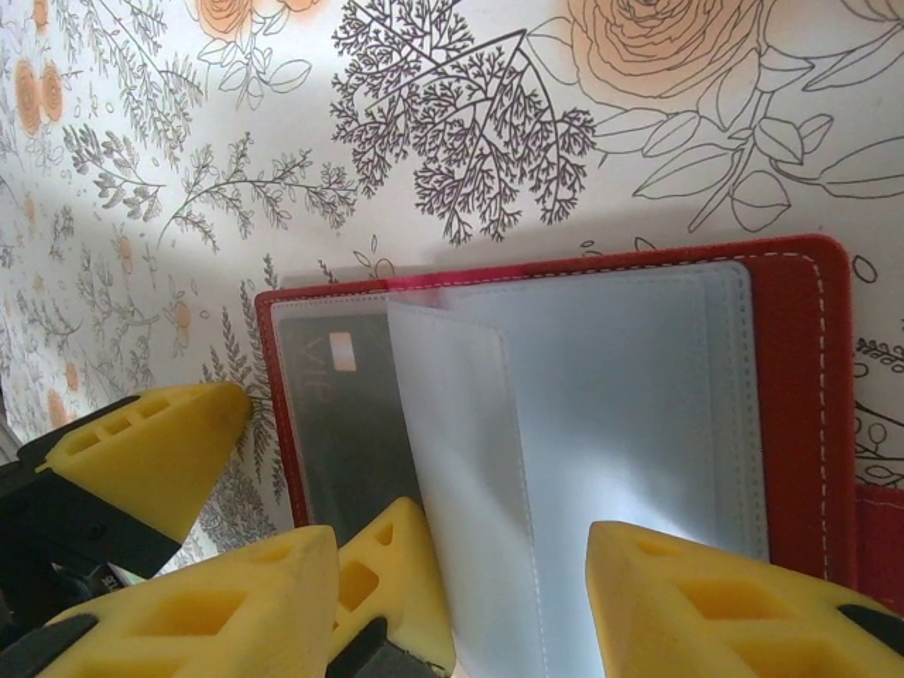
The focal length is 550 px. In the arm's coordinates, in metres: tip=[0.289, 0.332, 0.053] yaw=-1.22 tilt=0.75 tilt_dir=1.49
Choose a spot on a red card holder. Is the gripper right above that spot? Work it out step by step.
Red card holder: at (798, 274)
Spot straight below the gripper: (568, 479)
Offset right in the picture ~ 0.042 m
Offset up in the picture ~ 0.044 m
Picture right, in the arm's axes = (cos(yaw), sin(yaw)) = (cos(-1.22), sin(-1.22)) = (0.344, -0.939)
Picture up, in the arm's axes = (-sin(yaw), cos(yaw)) = (0.939, 0.344)
Move = offset right * picture right + offset up * picture up = 0.042 * (0.344, -0.939) + 0.044 * (0.939, 0.344) = (0.056, -0.024) m
Target = tip + move = (0.289, 0.332) + (0.056, -0.024) = (0.345, 0.308) m
Distance to move = sqrt(0.056**2 + (-0.024)**2) = 0.061 m
Lined up (within 0.02 m)? 0.061 >= 0.02, so no
